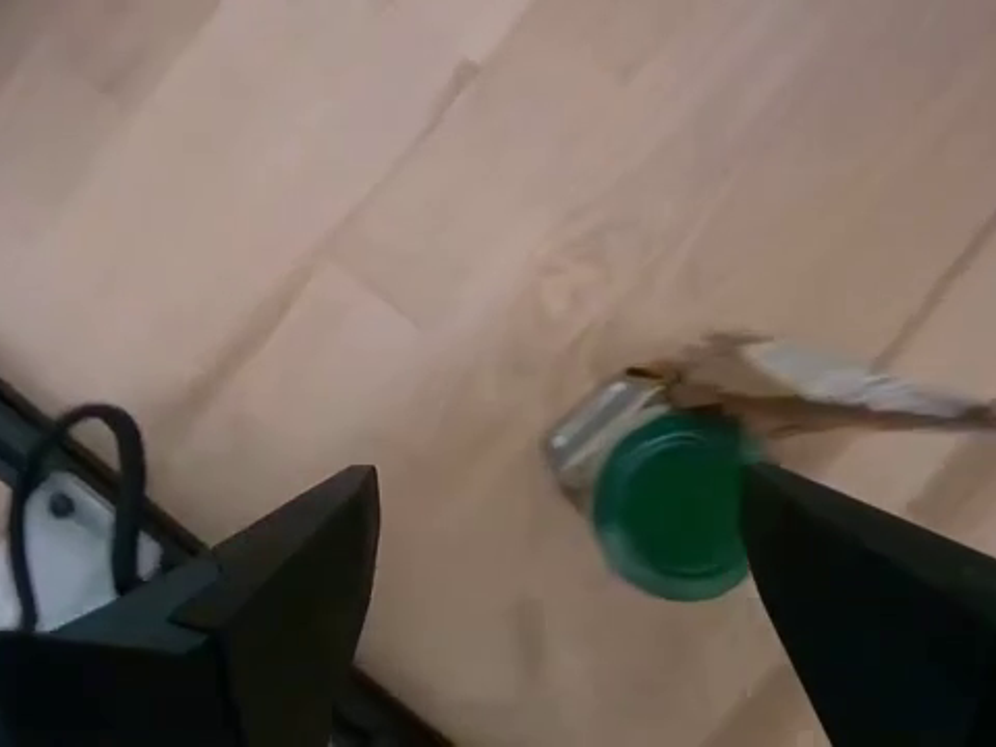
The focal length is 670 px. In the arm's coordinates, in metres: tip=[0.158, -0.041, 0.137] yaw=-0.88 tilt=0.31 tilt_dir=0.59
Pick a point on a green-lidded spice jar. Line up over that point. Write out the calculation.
Green-lidded spice jar: pixel (650, 459)
Going straight down, the gripper lands at: (503, 413)
Gap right in the picture ≈ 0.027 m
Gap up in the picture ≈ 0.000 m
Picture right, in the arm's axes = (cos(yaw), sin(yaw)) = (cos(-0.88), sin(-0.88)) = (0.637, -0.771)
Picture up, in the arm's axes = (-sin(yaw), cos(yaw)) = (0.771, 0.637)
Move = gap right · picture right + gap up · picture up = 0.027 · (0.637, -0.771) + 0.000 · (0.771, 0.637) = (0.017, -0.021) m
Goal = tip + move = (0.158, -0.041) + (0.017, -0.021) = (0.175, -0.062) m
Distance to move = √(0.017² + (-0.021)²) = 0.027 m
Lined up before moving (within 0.02 m)? 0.027 ≥ 0.02, so no
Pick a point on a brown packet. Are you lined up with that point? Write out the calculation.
Brown packet: pixel (783, 386)
Going straight down, the gripper lands at: (503, 413)
Gap right in the picture ≈ 0.063 m
Gap up in the picture ≈ 0.014 m
Picture right, in the arm's axes = (cos(yaw), sin(yaw)) = (cos(-0.88), sin(-0.88)) = (0.637, -0.771)
Picture up, in the arm's axes = (-sin(yaw), cos(yaw)) = (0.771, 0.637)
Move = gap right · picture right + gap up · picture up = 0.063 · (0.637, -0.771) + 0.014 · (0.771, 0.637) = (0.051, -0.040) m
Goal = tip + move = (0.158, -0.041) + (0.051, -0.040) = (0.209, -0.081) m
Distance to move = √(0.051² + (-0.040)²) = 0.065 m
Lined up (within 0.02 m)? 0.065 ≥ 0.02, so no
